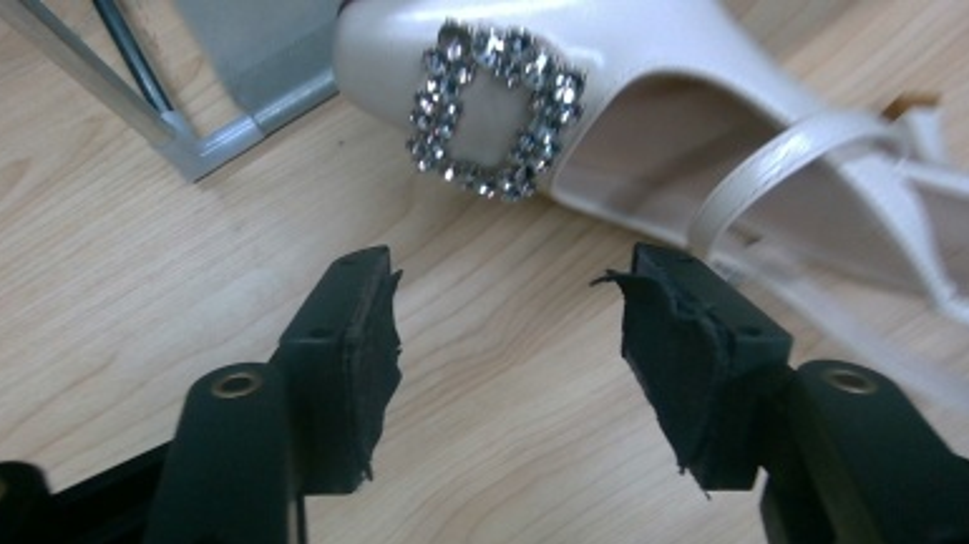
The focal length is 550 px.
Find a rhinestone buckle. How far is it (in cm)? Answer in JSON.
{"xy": [507, 54], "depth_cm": 12.7}
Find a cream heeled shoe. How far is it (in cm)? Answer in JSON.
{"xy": [821, 177], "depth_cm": 15.0}
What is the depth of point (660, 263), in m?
0.102
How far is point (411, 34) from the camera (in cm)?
13.1
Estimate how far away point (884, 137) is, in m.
0.144
